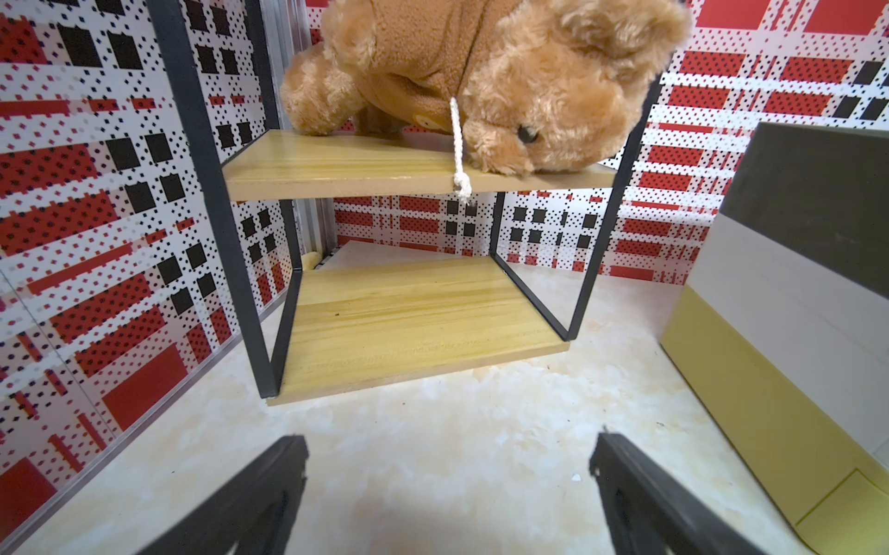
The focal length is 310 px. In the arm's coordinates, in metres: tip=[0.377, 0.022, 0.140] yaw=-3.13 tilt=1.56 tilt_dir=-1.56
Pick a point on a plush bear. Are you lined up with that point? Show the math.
Plush bear: at (480, 72)
Spot straight below the gripper: below the picture
Offset right in the picture: about 0.013 m
Offset up in the picture: about 0.167 m
Picture right, in the arm's axes = (cos(yaw), sin(yaw)) = (cos(-3.13), sin(-3.13)) = (-1.000, -0.012)
Picture up, in the arm's axes = (-sin(yaw), cos(yaw)) = (0.012, -1.000)
Move = offset right * picture right + offset up * picture up = 0.013 * (-1.000, -0.012) + 0.167 * (0.012, -1.000) = (-0.011, -0.167) m
New position = tip + move = (0.377, 0.022) + (-0.011, -0.167) = (0.366, -0.145) m
Length of the move = sqrt((-0.011)^2 + (-0.167)^2) = 0.167 m
Lined up (within 0.02 m)? 0.167 >= 0.02, so no
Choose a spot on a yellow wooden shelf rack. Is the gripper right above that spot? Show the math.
Yellow wooden shelf rack: at (413, 312)
Spot straight below the gripper: below the picture
Offset right in the picture: about -0.035 m
Offset up in the picture: about 0.236 m
Picture right, in the arm's axes = (cos(yaw), sin(yaw)) = (cos(-3.13), sin(-3.13)) = (-1.000, -0.012)
Picture up, in the arm's axes = (-sin(yaw), cos(yaw)) = (0.012, -1.000)
Move = offset right * picture right + offset up * picture up = -0.035 * (-1.000, -0.012) + 0.236 * (0.012, -1.000) = (0.038, -0.236) m
New position = tip + move = (0.377, 0.022) + (0.038, -0.236) = (0.415, -0.214) m
Length of the move = sqrt(0.038^2 + (-0.236)^2) = 0.239 m
Lined up (within 0.02 m)? 0.239 >= 0.02, so no
